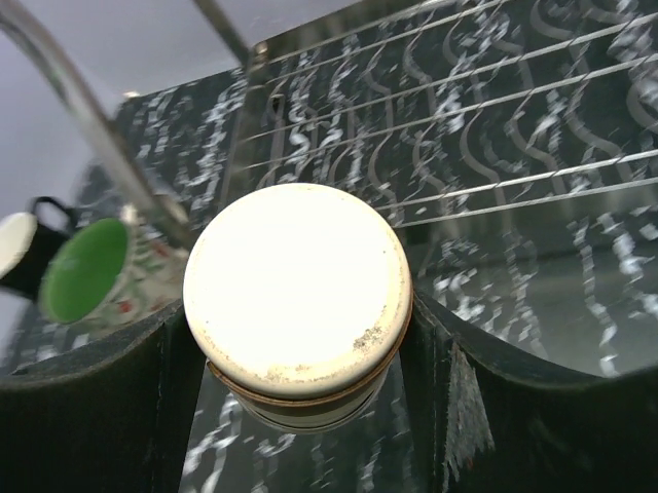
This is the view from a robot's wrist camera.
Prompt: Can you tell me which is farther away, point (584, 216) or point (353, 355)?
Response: point (584, 216)

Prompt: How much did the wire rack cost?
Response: Can't tell from the photo

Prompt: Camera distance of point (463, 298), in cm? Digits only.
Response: 31.1

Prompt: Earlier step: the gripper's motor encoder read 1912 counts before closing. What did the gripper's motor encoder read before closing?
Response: The encoder read 1912 counts before the gripper closed.

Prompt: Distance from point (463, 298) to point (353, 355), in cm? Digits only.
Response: 22.9

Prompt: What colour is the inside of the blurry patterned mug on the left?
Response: Green

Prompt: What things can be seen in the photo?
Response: A round pale object between dark gripper fingers, a metal wire rack, some mugs and a patterned surface are in view.

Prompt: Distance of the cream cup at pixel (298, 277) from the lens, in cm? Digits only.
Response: 11.4

